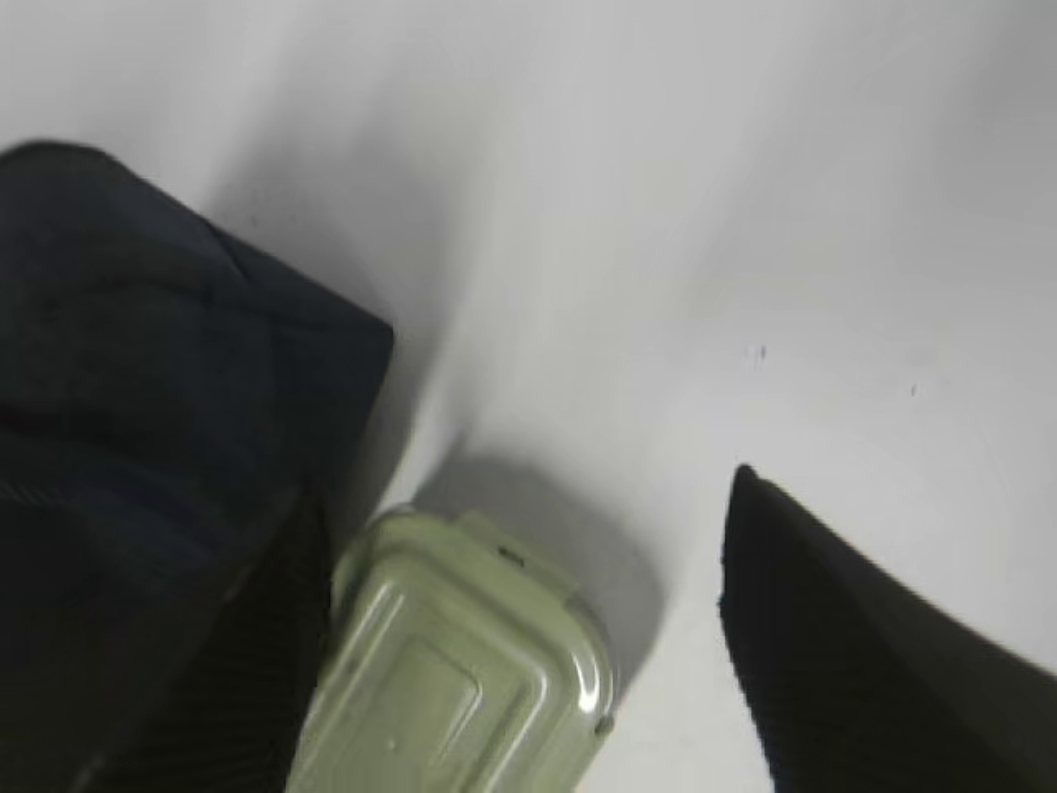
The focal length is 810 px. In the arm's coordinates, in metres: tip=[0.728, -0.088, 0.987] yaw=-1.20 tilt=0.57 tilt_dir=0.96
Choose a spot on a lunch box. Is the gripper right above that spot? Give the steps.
Lunch box: at (446, 676)
Going straight down, the gripper lands at: (687, 454)
Gap right in the picture ≈ -0.069 m
Gap up in the picture ≈ -0.067 m
Picture right, in the arm's axes = (cos(yaw), sin(yaw)) = (cos(-1.20), sin(-1.20)) = (0.362, -0.932)
Picture up, in the arm's axes = (-sin(yaw), cos(yaw)) = (0.932, 0.362)
Move = gap right × picture right + gap up × picture up = -0.069 × (0.362, -0.932) + (-0.067) × (0.932, 0.362) = (-0.087, 0.040) m
Goal = tip + move = (0.728, -0.088) + (-0.087, 0.040) = (0.641, -0.048) m
Distance to move = √((-0.087)² + 0.040²) = 0.096 m
Lined up (within 0.02 m)? 0.096 ≥ 0.02, so no
